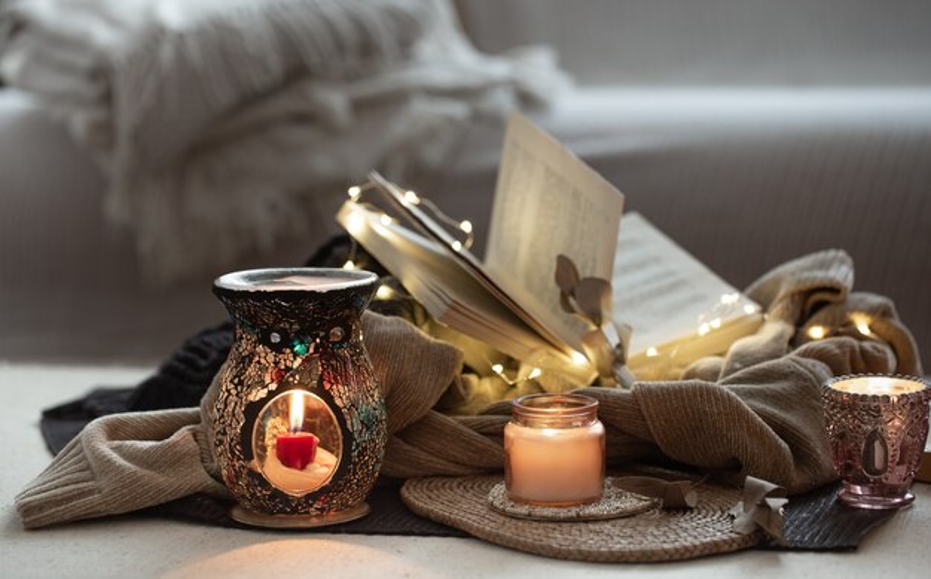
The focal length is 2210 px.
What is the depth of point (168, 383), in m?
1.50
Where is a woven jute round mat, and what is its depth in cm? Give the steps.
Location: (589, 533)
Edges: (405, 503), (759, 539)
Size in the image = sqrt((759 - 405)^2 + (539 - 503)^2) = 356 px
Actual size ≈ 20.2 cm
Distance = focal length * actual size / size in the image = 2210 * 20.2 / 356 = 125.4 cm
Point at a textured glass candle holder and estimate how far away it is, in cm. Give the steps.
Location: (299, 396)
Edges: (296, 271), (302, 524)
Size in the image = sqrt((302 - 296)^2 + (524 - 271)^2) = 253 px
Actual size ≈ 14.6 cm
Distance = focal length * actual size / size in the image = 2210 * 14.6 / 253 = 127.5 cm
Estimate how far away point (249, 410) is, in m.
1.27
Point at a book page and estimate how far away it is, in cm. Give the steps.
Location: (548, 225)
Edges: (536, 127), (559, 338)
Size in the image = sqrt((559 - 536)^2 + (338 - 127)^2) = 212 px
Actual size ≈ 14.5 cm
Distance = focal length * actual size / size in the image = 2210 * 14.5 / 212 = 151.2 cm
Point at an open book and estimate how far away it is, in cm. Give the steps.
Location: (528, 262)
Edges: (341, 212), (757, 316)
Size in the image = sqrt((757 - 341)^2 + (316 - 212)^2) = 429 px
Actual size ≈ 28.7 cm
Distance = focal length * actual size / size in the image = 2210 * 28.7 / 429 = 147.8 cm
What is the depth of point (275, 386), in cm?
126.8
